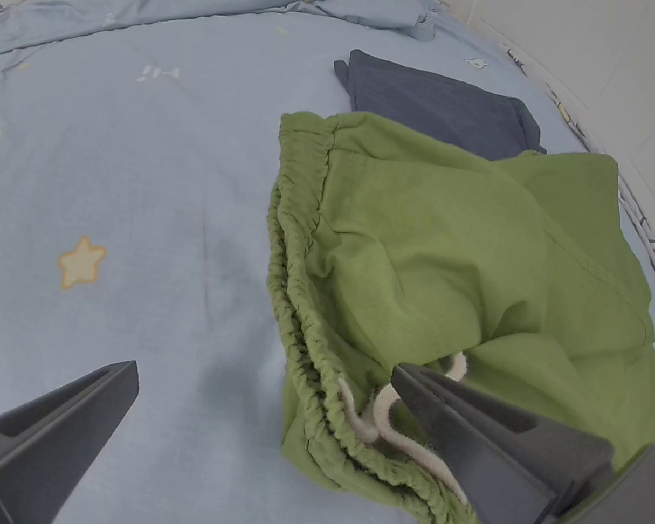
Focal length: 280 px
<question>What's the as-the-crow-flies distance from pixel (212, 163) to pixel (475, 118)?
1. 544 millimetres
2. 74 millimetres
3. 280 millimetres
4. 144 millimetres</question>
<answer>3.</answer>
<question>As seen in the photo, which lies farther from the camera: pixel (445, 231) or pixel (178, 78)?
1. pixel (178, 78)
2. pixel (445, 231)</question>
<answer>1.</answer>
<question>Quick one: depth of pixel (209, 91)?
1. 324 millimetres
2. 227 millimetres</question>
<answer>2.</answer>
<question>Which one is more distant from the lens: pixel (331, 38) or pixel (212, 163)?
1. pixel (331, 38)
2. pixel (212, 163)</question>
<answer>1.</answer>
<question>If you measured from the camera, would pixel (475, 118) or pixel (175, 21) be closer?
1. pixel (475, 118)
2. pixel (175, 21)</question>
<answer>1.</answer>
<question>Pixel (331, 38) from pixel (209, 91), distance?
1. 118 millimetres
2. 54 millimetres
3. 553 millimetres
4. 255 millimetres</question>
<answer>4.</answer>
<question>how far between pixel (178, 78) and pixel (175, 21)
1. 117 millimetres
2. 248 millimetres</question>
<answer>2.</answer>
